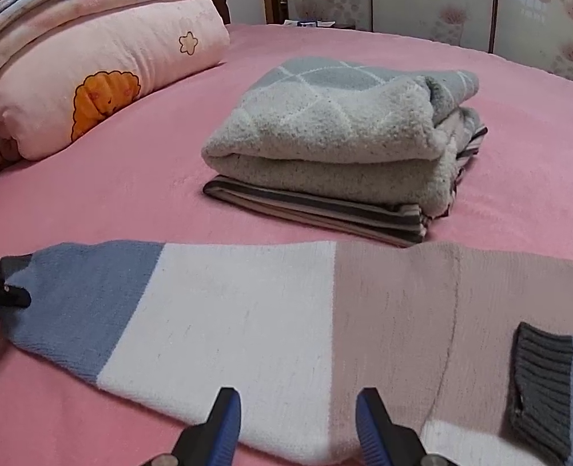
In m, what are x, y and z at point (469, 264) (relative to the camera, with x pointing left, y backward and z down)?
(-0.131, -0.227, 0.018)

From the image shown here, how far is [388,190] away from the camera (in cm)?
27.1

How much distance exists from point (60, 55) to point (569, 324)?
801 mm

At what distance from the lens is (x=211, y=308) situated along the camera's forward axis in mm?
227

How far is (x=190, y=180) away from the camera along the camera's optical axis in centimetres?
38.5

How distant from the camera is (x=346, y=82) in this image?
1.038ft

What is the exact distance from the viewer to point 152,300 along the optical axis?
0.24 m

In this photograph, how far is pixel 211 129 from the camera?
1.631 ft

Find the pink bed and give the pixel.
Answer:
(552, 150)

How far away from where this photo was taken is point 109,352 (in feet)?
0.66

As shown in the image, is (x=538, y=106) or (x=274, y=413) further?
(x=538, y=106)

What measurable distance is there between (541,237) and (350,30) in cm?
138.8

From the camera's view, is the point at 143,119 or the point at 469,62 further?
the point at 469,62

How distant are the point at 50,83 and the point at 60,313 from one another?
1.639 ft

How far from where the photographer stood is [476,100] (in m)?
0.57

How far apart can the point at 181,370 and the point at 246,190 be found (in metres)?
0.18

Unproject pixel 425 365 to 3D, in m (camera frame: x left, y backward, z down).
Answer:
(-0.079, -0.176, 0.072)

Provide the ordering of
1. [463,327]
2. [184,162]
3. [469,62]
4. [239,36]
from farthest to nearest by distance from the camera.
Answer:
[239,36] > [469,62] > [184,162] > [463,327]

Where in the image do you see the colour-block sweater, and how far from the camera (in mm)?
(386, 310), 210 mm
